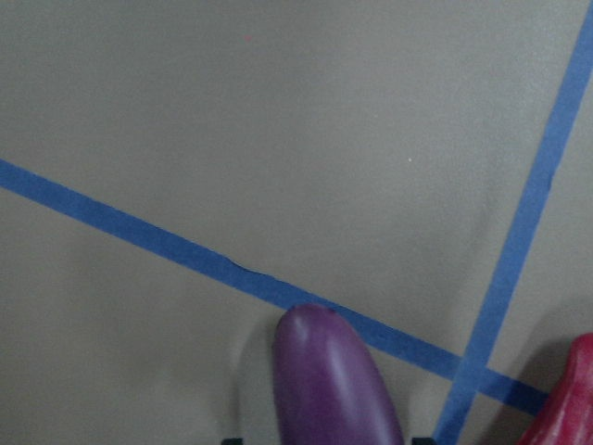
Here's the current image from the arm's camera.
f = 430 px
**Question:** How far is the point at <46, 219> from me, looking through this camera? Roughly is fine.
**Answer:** I'd estimate 17 cm.

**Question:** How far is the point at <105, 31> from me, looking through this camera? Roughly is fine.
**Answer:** I'd estimate 17 cm.

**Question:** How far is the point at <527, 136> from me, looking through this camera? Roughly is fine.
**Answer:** I'd estimate 17 cm.

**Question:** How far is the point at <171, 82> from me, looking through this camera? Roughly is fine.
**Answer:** I'd estimate 17 cm.

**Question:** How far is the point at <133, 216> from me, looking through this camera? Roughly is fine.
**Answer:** I'd estimate 17 cm.

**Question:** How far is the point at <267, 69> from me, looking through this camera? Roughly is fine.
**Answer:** I'd estimate 17 cm.

